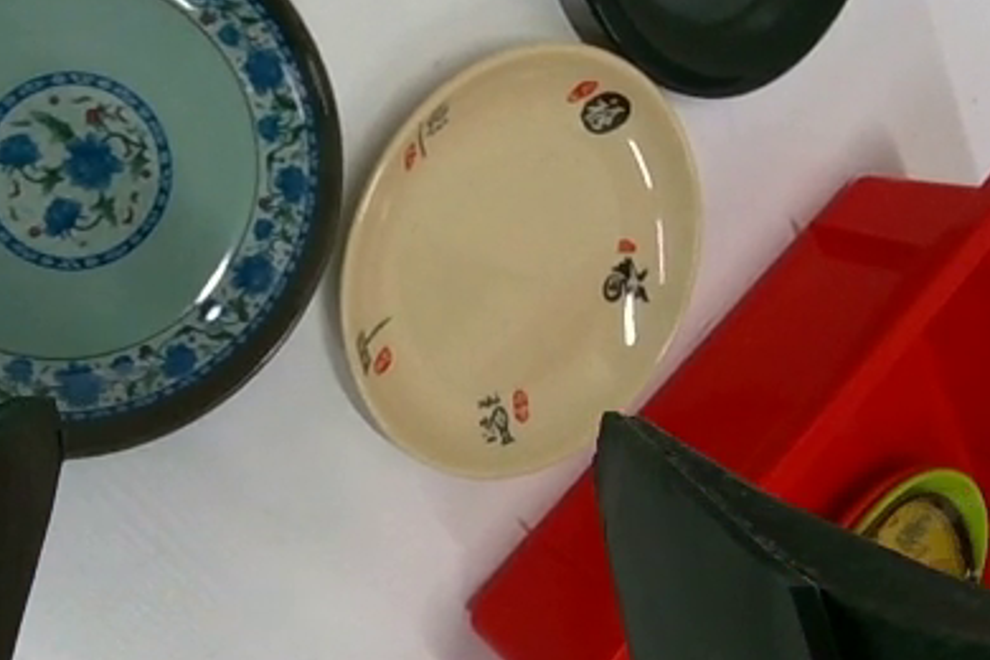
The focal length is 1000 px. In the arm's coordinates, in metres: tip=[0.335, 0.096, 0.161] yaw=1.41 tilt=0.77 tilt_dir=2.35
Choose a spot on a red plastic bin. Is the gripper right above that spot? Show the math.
Red plastic bin: pixel (937, 290)
Where the gripper would land: (71, 242)
Offset right in the picture ≈ 0.283 m
Offset up in the picture ≈ -0.030 m
Picture right, in the arm's axes = (cos(yaw), sin(yaw)) = (cos(1.41), sin(1.41)) = (0.160, 0.987)
Picture up, in the arm's axes = (-sin(yaw), cos(yaw)) = (-0.987, 0.160)
Move = offset right × picture right + offset up × picture up = 0.283 × (0.160, 0.987) + (-0.030) × (-0.987, 0.160) = (0.075, 0.275) m
Goal = tip + move = (0.335, 0.096) + (0.075, 0.275) = (0.410, 0.371) m
Length of the move = √(0.075² + 0.275²) = 0.285 m
Lined up (within 0.02 m)? 0.285 ≥ 0.02, so no
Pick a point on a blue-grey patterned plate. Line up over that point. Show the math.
Blue-grey patterned plate: pixel (46, 163)
Where the gripper would land: (71, 242)
Offset right in the picture ≈ -0.005 m
Offset up in the picture ≈ 0.023 m
Picture right, in the arm's axes = (cos(yaw), sin(yaw)) = (cos(1.41), sin(1.41)) = (0.160, 0.987)
Picture up, in the arm's axes = (-sin(yaw), cos(yaw)) = (-0.987, 0.160)
Move = offset right × picture right + offset up × picture up = -0.005 × (0.160, 0.987) + 0.023 × (-0.987, 0.160) = (-0.024, -0.001) m
Goal = tip + move = (0.335, 0.096) + (-0.024, -0.001) = (0.311, 0.095) m
Length of the move = √((-0.024)² + (-0.001)²) = 0.024 m
Already lined up (within 0.02 m)? 0.024 ≥ 0.02, so no
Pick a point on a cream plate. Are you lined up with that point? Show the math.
Cream plate: pixel (521, 260)
Where the gripper would land: (71, 242)
Offset right in the picture ≈ 0.154 m
Offset up in the picture ≈ -0.021 m
Picture right, in the arm's axes = (cos(yaw), sin(yaw)) = (cos(1.41), sin(1.41)) = (0.160, 0.987)
Picture up, in the arm's axes = (-sin(yaw), cos(yaw)) = (-0.987, 0.160)
Move = offset right × picture right + offset up × picture up = 0.154 × (0.160, 0.987) + (-0.021) × (-0.987, 0.160) = (0.045, 0.149) m
Goal = tip + move = (0.335, 0.096) + (0.045, 0.149) = (0.380, 0.245) m
Length of the move = √(0.045² + 0.149²) = 0.156 m
Lined up (within 0.02 m)? 0.156 ≥ 0.02, so no
